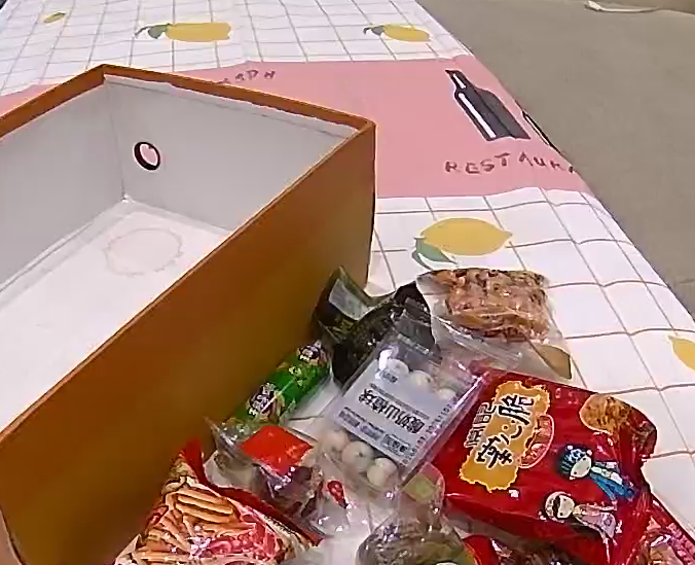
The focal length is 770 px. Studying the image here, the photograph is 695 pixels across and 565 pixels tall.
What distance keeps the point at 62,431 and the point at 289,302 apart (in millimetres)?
162

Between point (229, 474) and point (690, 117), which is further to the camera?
point (690, 117)

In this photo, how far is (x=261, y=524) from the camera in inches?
12.38

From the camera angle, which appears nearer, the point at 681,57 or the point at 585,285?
the point at 585,285

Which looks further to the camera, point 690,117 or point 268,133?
point 690,117

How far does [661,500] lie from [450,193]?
30.4 cm

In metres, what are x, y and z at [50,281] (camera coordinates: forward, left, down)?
(0.497, 0.200, -0.005)

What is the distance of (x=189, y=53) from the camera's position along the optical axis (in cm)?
84.1

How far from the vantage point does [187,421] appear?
346 mm

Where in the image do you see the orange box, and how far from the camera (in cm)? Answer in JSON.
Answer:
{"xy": [162, 411], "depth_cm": 32.4}

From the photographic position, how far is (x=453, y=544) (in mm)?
298

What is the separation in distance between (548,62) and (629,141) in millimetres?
191

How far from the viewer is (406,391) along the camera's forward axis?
38.4 cm

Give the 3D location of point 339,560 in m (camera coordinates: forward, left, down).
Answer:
(0.339, 0.002, 0.127)

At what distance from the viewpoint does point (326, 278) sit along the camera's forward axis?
444mm

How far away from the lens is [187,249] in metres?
0.527

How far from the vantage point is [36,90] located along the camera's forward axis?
2.532 feet

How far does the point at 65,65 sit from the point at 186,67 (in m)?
0.149
